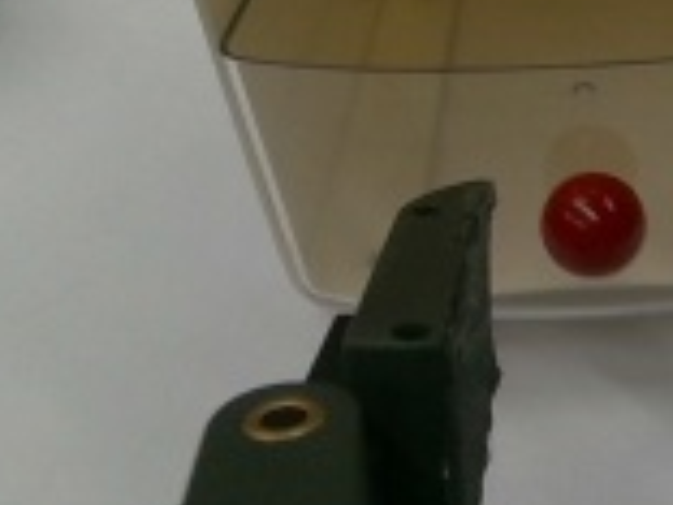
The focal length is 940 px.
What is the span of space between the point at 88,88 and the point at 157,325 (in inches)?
4.63

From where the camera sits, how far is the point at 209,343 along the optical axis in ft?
0.756

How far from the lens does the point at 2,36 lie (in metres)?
0.362

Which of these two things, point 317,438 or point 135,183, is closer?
point 317,438

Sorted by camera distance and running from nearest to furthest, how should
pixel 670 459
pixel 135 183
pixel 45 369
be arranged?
pixel 670 459 < pixel 45 369 < pixel 135 183

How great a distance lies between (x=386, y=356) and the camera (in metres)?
0.074

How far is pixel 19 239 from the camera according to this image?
10.74 inches

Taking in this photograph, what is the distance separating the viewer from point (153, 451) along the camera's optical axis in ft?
0.692

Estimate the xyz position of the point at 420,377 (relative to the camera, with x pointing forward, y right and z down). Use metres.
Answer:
(0.074, 0.007, 0.010)

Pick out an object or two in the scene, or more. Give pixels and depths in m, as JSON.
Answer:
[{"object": "red knob", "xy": [597, 226], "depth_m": 0.147}]

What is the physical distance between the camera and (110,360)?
23.3 centimetres

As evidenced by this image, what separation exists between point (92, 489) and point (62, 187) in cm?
10.7

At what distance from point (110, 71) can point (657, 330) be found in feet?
0.683

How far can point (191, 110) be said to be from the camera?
30.7 centimetres

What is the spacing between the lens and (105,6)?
0.367 m

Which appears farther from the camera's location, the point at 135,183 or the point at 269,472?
the point at 135,183

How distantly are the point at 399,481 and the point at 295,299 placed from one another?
6.28 inches

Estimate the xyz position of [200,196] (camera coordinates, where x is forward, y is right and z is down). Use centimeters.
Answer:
(27.2, -3.5, -1.6)
